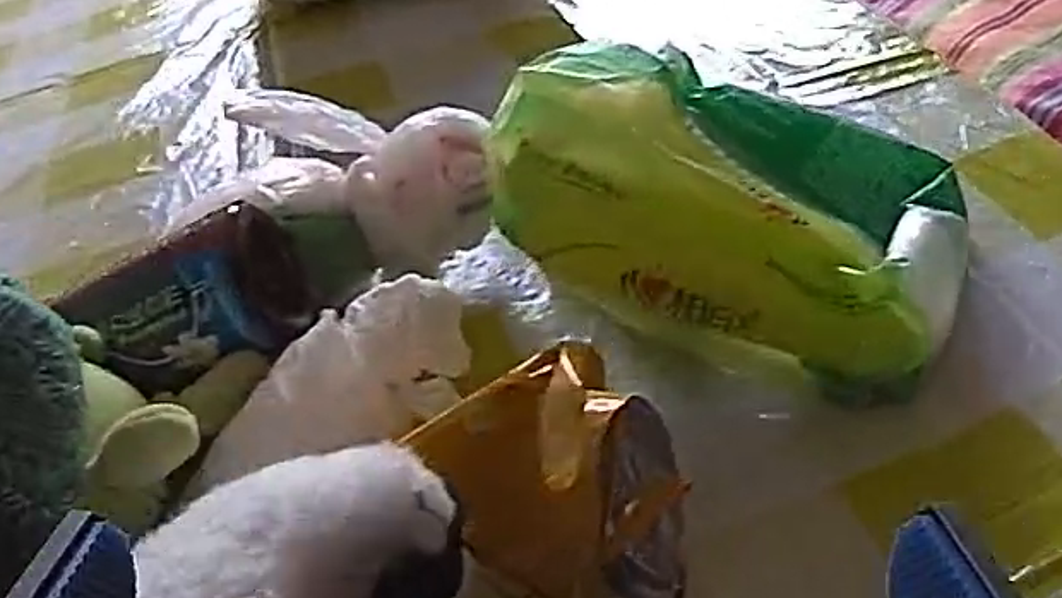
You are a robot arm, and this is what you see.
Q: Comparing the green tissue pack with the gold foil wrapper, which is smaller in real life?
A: The gold foil wrapper.
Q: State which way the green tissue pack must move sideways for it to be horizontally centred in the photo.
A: Left.
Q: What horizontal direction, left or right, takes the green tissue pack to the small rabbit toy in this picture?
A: Left.
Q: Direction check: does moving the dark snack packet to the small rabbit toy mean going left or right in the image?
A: Right.
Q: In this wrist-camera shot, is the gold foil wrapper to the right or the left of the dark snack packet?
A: Right.
